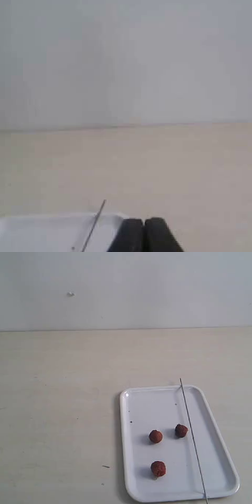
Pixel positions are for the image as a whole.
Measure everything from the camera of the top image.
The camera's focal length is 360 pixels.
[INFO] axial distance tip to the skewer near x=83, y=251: 9.5 in
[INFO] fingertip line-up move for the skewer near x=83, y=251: 2.5 in left and 7.2 in down
